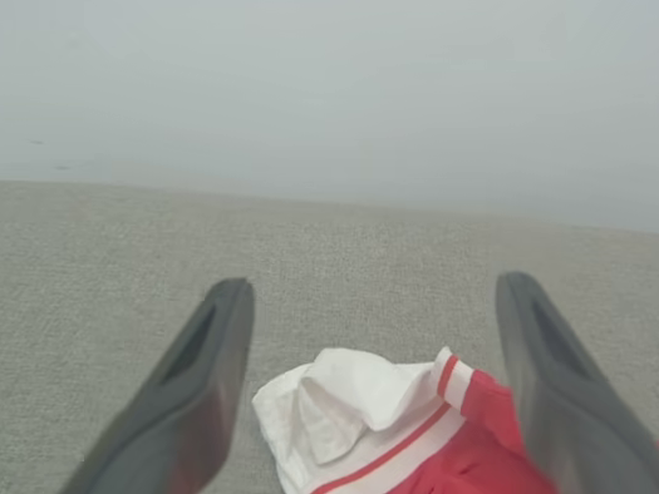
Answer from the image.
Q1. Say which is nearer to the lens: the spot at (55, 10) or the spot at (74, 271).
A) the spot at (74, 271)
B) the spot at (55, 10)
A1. A) the spot at (74, 271)

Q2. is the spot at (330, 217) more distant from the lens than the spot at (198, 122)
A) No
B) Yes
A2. A) No

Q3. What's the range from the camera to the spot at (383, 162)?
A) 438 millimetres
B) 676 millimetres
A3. B) 676 millimetres

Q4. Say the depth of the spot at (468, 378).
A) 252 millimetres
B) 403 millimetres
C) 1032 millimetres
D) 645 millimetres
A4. A) 252 millimetres

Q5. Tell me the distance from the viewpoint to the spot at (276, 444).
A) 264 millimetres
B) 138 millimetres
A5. A) 264 millimetres

